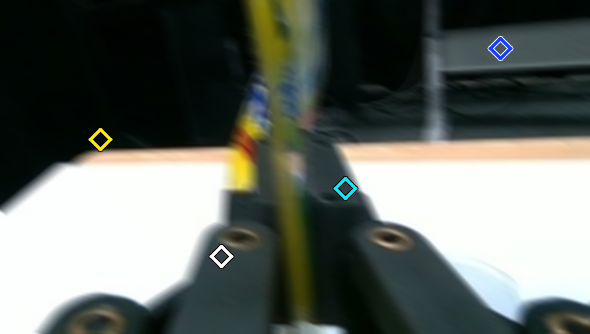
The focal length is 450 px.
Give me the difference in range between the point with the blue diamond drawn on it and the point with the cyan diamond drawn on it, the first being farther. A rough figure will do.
Roughly 1.5 m.
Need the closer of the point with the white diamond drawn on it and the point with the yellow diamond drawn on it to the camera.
It looks like the point with the white diamond drawn on it is nearer.
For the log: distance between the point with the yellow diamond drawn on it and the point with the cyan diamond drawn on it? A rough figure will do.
Roughly 1.6 m in a straight line.
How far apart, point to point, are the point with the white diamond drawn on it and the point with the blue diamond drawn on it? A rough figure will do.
They're about 1.7 m apart.
